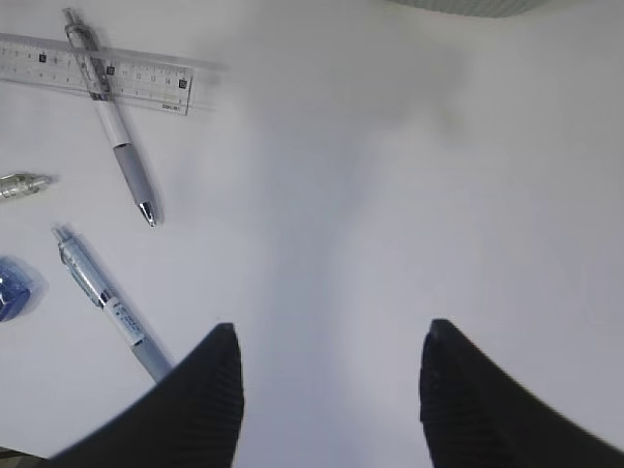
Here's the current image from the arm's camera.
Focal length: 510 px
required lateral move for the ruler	Left
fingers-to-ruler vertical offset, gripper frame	Up by 2.4 centimeters
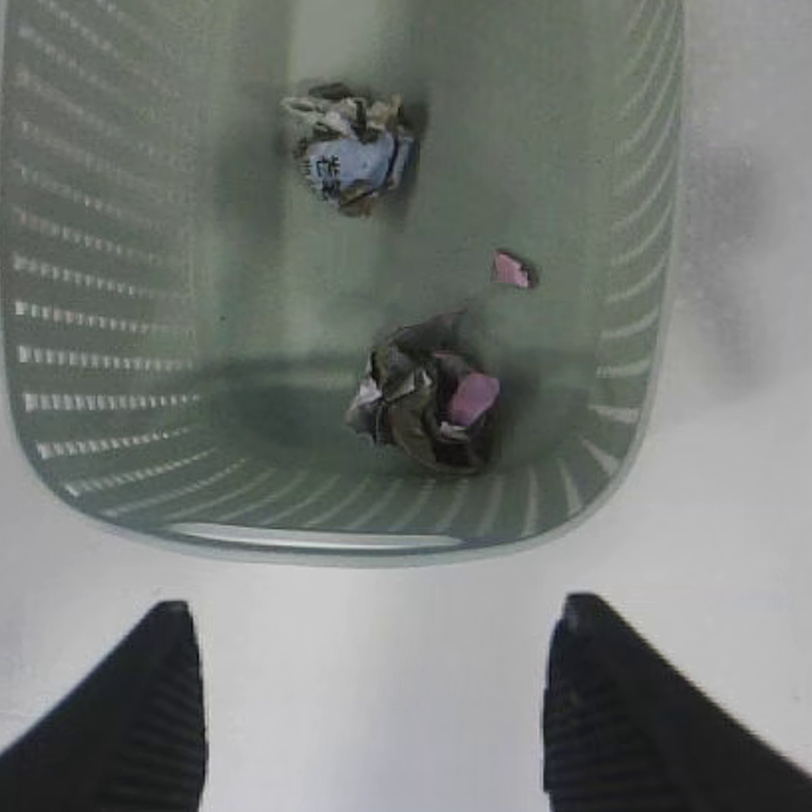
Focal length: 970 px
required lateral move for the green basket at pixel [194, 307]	Left
